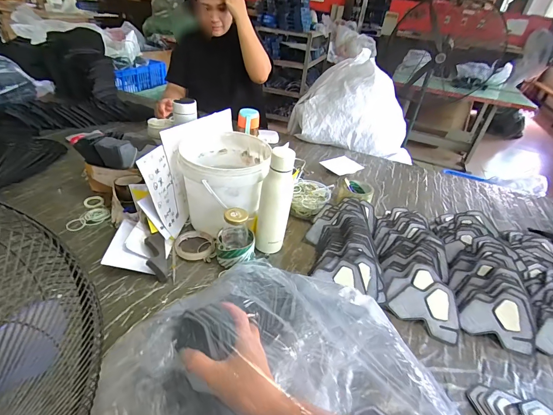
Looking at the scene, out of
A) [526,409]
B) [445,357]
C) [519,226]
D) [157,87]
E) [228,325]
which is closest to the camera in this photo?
[228,325]

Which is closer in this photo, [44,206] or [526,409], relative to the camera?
[526,409]

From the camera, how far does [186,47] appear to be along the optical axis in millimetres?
1323

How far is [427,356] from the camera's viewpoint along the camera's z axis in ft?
1.762

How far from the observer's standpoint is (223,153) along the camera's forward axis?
30.84 inches

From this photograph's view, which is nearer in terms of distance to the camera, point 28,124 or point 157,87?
point 28,124

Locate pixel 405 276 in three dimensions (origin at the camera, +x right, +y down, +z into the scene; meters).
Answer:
(0.262, 0.140, 0.616)

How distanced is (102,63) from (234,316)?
50.21 inches

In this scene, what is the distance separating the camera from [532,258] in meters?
0.674

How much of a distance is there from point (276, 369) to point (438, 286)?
351mm

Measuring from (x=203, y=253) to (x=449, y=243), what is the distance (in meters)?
0.577

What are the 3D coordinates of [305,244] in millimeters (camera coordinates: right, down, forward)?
(69, 90, 733)

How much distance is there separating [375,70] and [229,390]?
1128 mm

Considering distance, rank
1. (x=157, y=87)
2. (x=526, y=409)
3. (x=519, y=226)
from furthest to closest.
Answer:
(x=157, y=87) → (x=519, y=226) → (x=526, y=409)

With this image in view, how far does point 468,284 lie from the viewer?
0.619 meters

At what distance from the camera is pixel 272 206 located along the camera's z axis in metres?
0.638

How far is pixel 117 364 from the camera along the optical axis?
1.181 ft

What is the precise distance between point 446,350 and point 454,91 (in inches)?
80.01

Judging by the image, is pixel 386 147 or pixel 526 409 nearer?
pixel 526 409

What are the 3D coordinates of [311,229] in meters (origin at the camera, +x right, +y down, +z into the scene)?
(0.085, 0.053, 0.744)

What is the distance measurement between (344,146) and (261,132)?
12.82 inches

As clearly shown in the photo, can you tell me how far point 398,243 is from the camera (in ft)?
2.279

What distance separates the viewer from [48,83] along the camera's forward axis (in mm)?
1240
